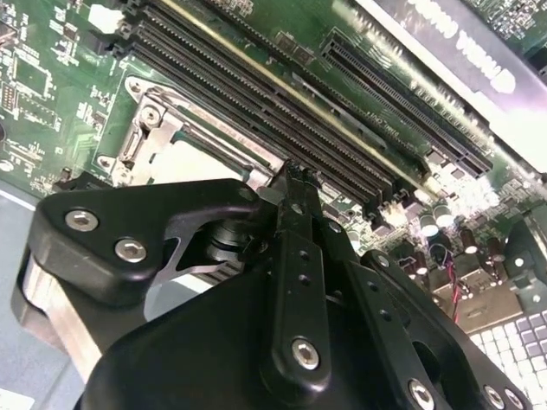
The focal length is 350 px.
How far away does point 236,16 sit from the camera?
0.13 metres

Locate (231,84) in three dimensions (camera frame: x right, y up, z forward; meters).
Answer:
(-0.018, 0.051, 0.145)

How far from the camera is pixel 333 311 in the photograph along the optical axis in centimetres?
8.7

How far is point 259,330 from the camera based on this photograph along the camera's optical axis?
71 millimetres

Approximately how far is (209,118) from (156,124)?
2.6 centimetres

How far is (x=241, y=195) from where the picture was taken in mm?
107

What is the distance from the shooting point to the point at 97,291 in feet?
0.22

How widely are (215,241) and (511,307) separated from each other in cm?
15.8

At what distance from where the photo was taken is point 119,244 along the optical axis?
0.229 ft

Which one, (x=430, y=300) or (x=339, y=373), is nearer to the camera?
(x=339, y=373)

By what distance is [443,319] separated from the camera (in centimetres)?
9.8

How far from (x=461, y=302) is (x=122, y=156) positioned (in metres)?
0.21

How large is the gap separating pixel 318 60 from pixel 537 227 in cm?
13.1

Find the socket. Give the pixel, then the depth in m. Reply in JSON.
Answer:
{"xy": [146, 135], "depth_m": 0.170}

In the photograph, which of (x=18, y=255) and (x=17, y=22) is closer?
(x=17, y=22)

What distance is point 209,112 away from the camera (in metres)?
0.16

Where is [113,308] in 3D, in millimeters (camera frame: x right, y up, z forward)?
(-32, -21, 68)

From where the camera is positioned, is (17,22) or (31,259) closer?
(31,259)
